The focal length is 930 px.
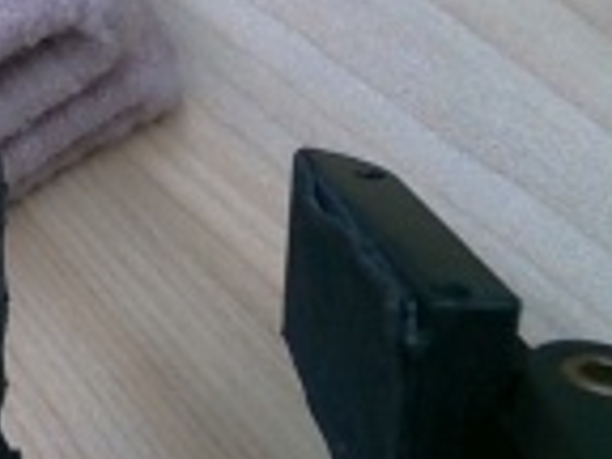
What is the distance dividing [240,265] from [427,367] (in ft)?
0.263

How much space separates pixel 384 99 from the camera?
163 millimetres

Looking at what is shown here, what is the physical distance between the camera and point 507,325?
0.077m

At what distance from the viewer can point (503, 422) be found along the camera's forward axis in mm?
79

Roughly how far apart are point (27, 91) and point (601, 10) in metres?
0.097

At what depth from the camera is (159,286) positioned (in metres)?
0.153

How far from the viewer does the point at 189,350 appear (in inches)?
5.89

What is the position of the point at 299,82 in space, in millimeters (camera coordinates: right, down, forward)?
(-1, -26, 164)

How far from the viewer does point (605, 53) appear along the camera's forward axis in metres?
0.166

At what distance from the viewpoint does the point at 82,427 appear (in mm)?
145

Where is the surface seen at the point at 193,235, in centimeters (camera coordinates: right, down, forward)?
(-1.9, 0.1, 15.6)

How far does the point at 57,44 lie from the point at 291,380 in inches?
2.52

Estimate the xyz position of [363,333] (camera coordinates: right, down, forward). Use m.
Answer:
(0.004, 0.009, 0.084)

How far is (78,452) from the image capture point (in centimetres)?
14.4

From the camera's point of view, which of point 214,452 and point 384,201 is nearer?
point 384,201

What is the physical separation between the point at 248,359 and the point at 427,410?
0.074 meters

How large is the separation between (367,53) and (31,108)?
0.195 feet

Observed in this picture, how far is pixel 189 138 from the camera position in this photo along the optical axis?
161 millimetres

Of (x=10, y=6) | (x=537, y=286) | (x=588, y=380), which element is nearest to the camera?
(x=588, y=380)

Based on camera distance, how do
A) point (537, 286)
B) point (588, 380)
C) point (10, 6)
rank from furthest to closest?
point (537, 286) > point (10, 6) > point (588, 380)

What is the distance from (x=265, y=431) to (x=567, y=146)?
0.217 feet

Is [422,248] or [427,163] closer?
[422,248]

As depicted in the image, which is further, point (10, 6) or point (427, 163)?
point (427, 163)
